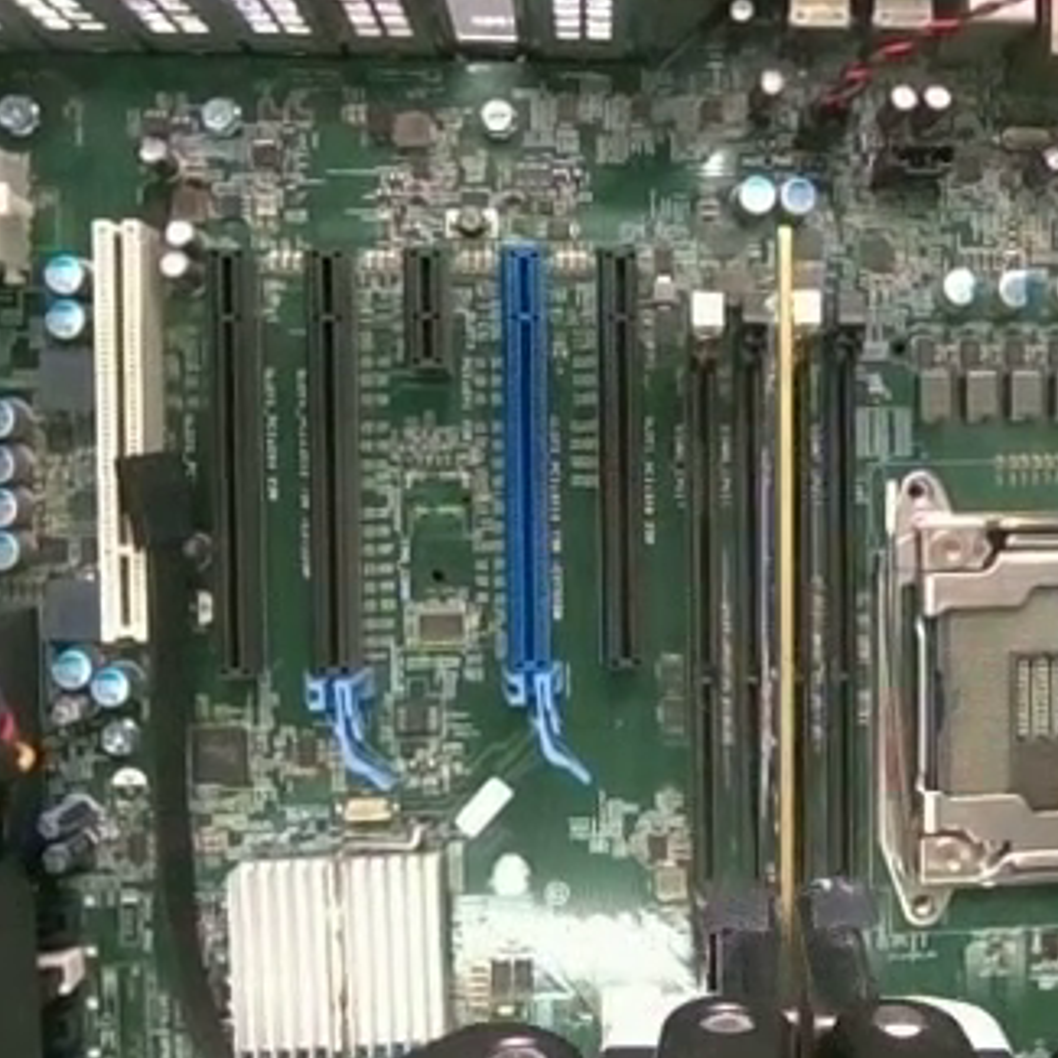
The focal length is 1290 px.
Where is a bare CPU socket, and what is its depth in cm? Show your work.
Location: (1046, 678)
Opposite edges: (1043, 515), (1043, 880)
Size in pixels = 880 − 515 = 365 px
Real size ≈ 8.3 cm
Depth = focal length × real size / size in pixels = 1290 × 8.3 / 365 = 29.3 cm
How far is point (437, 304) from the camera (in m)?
0.269
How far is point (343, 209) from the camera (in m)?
0.275
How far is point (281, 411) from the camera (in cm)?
27.6
